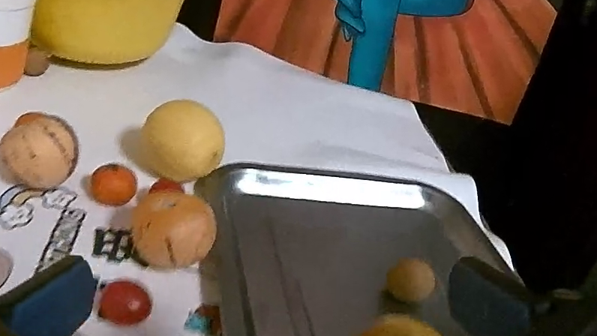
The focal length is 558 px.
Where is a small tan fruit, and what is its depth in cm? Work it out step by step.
Position in the image: (410, 280)
Edge pixels: (393, 299), (429, 264)
Span in the image = sqrt((429 - 393)**2 + (299 - 264)**2) = 50 px
True span ~ 3.0 cm
Depth = focal length * true span / span in the image = 558 * 3.0 / 50 = 33.5 cm
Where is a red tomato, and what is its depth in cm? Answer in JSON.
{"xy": [125, 302], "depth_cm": 24.8}
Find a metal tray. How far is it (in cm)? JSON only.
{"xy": [326, 229], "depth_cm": 37.7}
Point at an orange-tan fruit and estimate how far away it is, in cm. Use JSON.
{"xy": [174, 227], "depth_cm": 28.2}
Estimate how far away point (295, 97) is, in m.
0.594
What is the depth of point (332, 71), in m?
0.955
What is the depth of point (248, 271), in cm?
31.9
